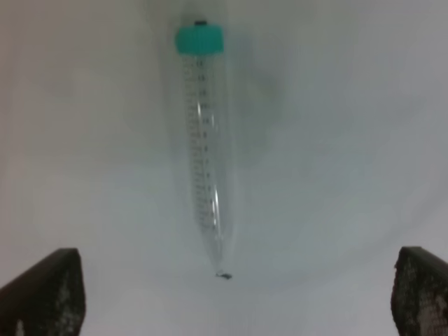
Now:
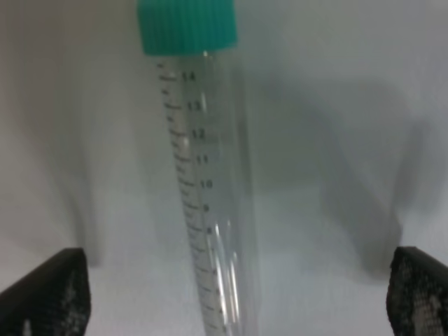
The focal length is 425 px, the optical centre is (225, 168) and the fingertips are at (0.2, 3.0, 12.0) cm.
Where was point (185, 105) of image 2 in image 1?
[197, 79]
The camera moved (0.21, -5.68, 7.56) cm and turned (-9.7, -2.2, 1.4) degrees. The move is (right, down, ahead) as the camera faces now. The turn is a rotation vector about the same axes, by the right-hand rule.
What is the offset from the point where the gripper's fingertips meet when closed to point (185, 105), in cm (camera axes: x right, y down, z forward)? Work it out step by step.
Same point in image 1: (197, 79)
Lens distortion: small
Without the rotation = (197, 79) rotated by (9.7, 2.2, -1.4) degrees = (209, 1)
Disparity in y = 1 − 105 = -104 px
Pixels from centre = 1 − 168 = -167 px
Depth = (focal length × move down − pixels from centre × move ahead) ÷ disparity = (425 × (-5.68) − (-167) × 7.56) ÷ (-104) = (-2414 − (-1262.52)) ÷ (-104) = -1151.48 ÷ (-104) = 11.1 cm
Right of the camera = (x − centre x) × depth ÷ focal length = (185 − 225) × 11.1 ÷ 425 = -1.0 cm
Down from the camera = (y − centre y) × depth ÷ focal length = (105 − 168) × 11.1 ÷ 425 = -1.6 cm
From the fingertips = (right, down, depth) − fingertips = (-1.0, -1.6, 11.1) − (0.2, 3.0, 12.0) = (-1.2, -4.6, -0.9) cm
Between the fingers? no
